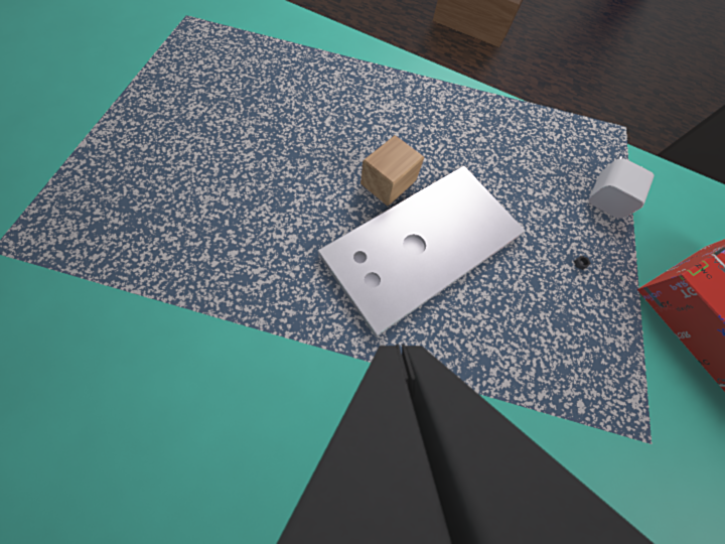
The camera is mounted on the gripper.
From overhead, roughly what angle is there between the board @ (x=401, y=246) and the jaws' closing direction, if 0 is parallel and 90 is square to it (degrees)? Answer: 35 deg.
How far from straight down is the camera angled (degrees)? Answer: 22 deg.
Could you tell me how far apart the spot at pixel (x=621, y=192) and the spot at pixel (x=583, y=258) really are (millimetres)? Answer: 63 millimetres.
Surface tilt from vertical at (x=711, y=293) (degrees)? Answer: 90 deg.
